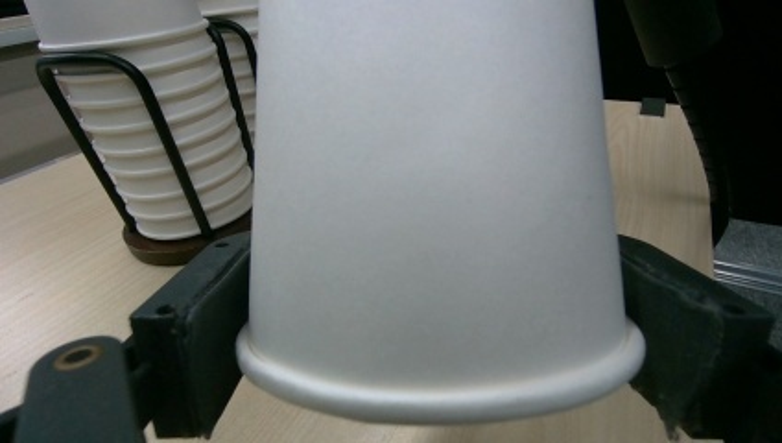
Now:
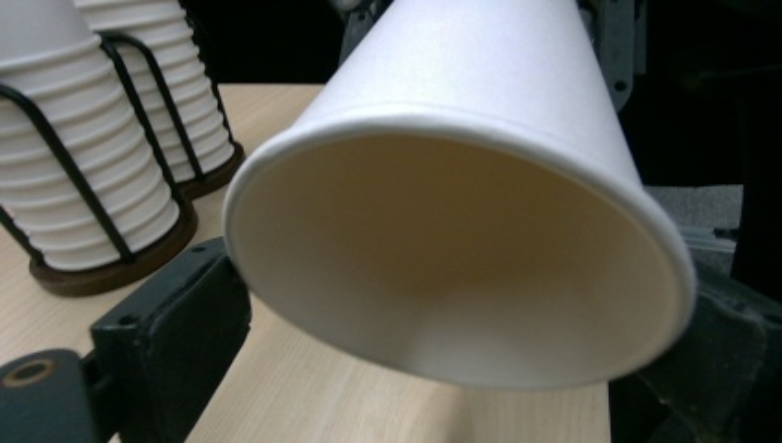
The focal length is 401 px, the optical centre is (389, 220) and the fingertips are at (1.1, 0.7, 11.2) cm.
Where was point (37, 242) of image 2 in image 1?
[132, 210]
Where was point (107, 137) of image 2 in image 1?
[203, 116]
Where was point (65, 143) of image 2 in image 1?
[167, 117]
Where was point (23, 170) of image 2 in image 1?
[127, 140]
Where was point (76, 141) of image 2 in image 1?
[176, 116]
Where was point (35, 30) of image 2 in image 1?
[155, 9]
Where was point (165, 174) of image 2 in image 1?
[248, 157]
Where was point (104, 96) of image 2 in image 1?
[204, 77]
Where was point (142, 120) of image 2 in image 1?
[235, 104]
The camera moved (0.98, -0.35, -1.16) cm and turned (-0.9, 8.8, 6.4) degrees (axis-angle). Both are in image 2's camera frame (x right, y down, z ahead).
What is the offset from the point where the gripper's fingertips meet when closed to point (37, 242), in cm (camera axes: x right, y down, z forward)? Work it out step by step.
Same point in image 1: (132, 210)
Lens distortion: small
With the camera's turn undone = (132, 210) rotated by (0.9, -8.8, -6.4) degrees = (35, 238)
Shift in y = 238 - 242 = -4 px, too small to triangulate
Depth by eye ≈ 23.9 cm
Right of the camera ≈ -21.2 cm
Down from the camera ≈ 1.3 cm
From the fingertips = (right, down, depth) - fingertips = (-21.2, 1.3, 23.9) - (1.1, 0.7, 11.2) = (-22.3, 0.6, 12.7) cm
Would the fingertips close on that exact spot? no
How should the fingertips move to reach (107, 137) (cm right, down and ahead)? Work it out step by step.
Same point in image 1: (203, 116)
Lens distortion: small
With the camera's turn undone = (203, 116) rotated by (0.9, -8.8, -6.4) degrees = (109, 126)
Shift in y = 126 - 137 = -11 px
Pixels from centre = 126 - 220 = -94 px
Depth = (focal length · move down - pixels from centre · move ahead) / shift = (401 · (-0.35) - (-94) · (-1.16)) / (-11) = (-140.35 - 109.04) / (-11) = -249.39 / (-11) = 22.7 cm
Right of the camera = (x - centre x) · depth / focal length = (107 - 389) · 22.7 / 401 = -16.0 cm
Down from the camera = (y - centre y) · depth / focal length = (137 - 220) · 22.7 / 401 = -4.7 cm
From the fingertips = (right, down, depth) - fingertips = (-16.0, -4.7, 22.7) - (1.1, 0.7, 11.2) = (-17.1, -5.4, 11.5) cm
Would the fingertips close on that exact spot? no
